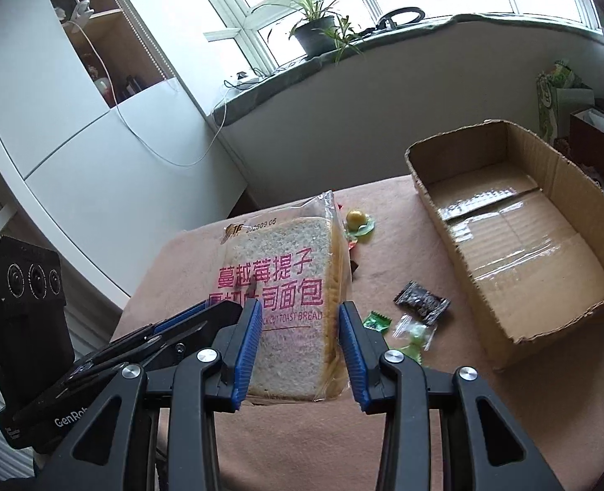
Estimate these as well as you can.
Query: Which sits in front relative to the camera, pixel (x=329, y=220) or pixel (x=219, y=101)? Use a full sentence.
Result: Of pixel (x=329, y=220) and pixel (x=219, y=101), the lower depth value goes to pixel (x=329, y=220).
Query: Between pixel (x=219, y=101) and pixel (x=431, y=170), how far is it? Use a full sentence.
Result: The 3D distance between pixel (x=431, y=170) and pixel (x=219, y=101) comes to 87.3cm.
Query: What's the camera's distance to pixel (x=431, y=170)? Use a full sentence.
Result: The distance from the camera to pixel (x=431, y=170) comes out to 29.4cm.
